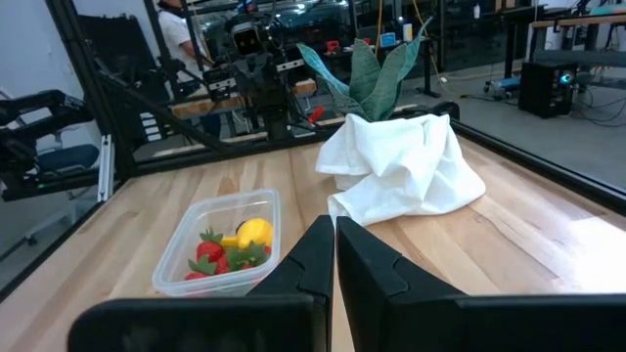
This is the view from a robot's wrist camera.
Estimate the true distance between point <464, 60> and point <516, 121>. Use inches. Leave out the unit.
81.4
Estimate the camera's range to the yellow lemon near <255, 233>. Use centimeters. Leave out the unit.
35.4
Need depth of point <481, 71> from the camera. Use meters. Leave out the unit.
4.632
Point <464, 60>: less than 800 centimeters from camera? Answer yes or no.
Yes
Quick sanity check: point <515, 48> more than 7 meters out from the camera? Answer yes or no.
No
